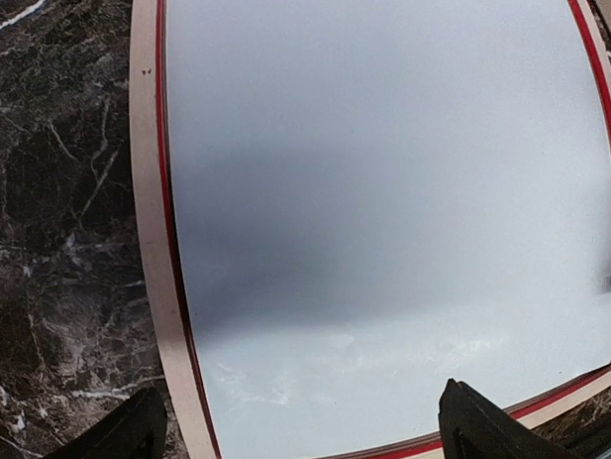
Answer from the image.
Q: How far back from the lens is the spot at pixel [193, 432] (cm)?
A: about 16.5 centimetres
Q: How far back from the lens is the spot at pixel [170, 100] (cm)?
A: about 16.5 centimetres
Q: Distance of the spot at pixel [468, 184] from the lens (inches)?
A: about 7.1 inches
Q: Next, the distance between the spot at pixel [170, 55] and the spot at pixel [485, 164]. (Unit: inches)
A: about 7.6 inches
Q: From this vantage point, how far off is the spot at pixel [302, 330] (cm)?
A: about 17.1 centimetres
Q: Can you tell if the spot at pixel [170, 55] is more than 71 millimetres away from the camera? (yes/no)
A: yes
